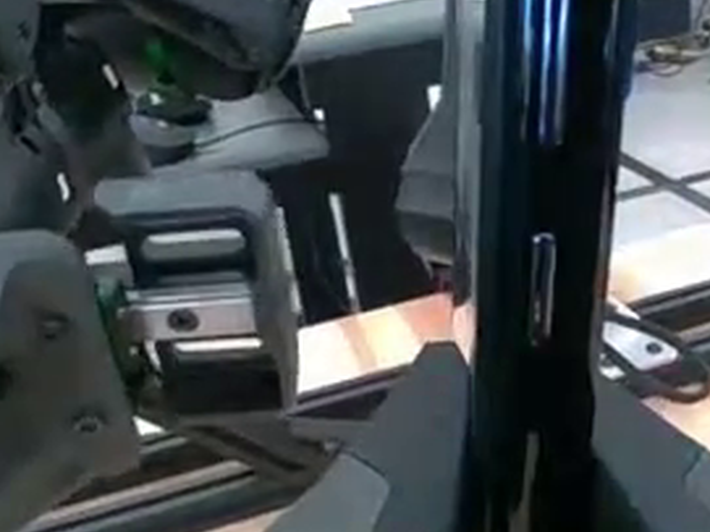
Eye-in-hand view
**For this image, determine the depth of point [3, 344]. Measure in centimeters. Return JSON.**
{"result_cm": 15.3}

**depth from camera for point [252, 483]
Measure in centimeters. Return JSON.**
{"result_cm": 44.9}

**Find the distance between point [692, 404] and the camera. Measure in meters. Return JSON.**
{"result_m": 0.469}

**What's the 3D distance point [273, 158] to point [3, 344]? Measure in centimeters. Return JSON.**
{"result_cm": 57.7}

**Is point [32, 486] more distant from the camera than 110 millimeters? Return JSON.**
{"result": true}

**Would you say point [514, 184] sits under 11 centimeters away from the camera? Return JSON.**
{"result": true}

